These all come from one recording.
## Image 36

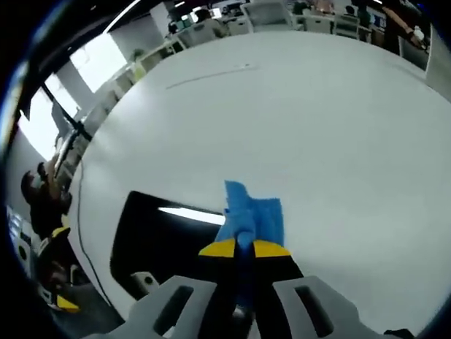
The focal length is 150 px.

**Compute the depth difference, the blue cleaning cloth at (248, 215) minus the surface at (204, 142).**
around -12.3 cm

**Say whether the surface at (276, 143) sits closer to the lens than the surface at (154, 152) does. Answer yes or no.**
yes

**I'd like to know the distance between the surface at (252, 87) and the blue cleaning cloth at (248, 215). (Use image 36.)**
around 25.6 cm

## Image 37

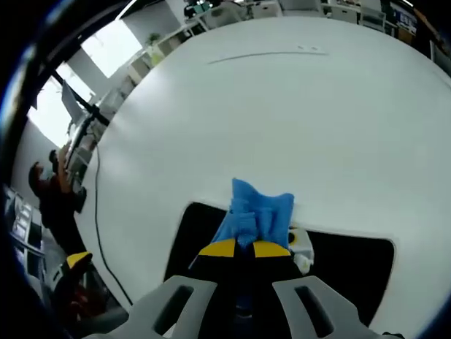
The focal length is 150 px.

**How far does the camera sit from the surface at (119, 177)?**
around 26.4 cm

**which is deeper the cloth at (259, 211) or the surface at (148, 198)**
the surface at (148, 198)

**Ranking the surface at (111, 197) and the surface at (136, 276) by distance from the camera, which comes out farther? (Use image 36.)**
the surface at (111, 197)

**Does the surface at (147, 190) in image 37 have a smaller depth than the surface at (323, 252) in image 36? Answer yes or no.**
no

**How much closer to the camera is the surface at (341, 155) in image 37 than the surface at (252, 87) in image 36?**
14.1 cm

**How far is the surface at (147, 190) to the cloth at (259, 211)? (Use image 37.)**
around 17.8 cm

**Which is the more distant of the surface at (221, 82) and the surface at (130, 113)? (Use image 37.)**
the surface at (130, 113)

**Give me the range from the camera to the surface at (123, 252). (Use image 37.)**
around 18.3 cm

